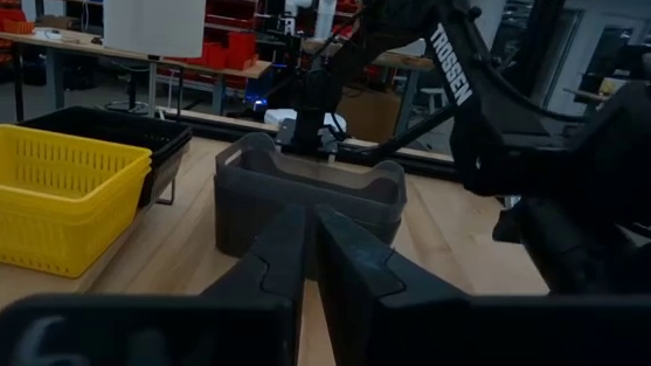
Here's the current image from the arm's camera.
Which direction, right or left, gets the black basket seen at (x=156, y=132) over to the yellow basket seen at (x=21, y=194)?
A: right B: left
B
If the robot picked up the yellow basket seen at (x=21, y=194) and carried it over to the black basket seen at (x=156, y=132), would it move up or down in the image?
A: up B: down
A
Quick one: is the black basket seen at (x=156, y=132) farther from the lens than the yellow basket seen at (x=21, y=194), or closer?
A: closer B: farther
B
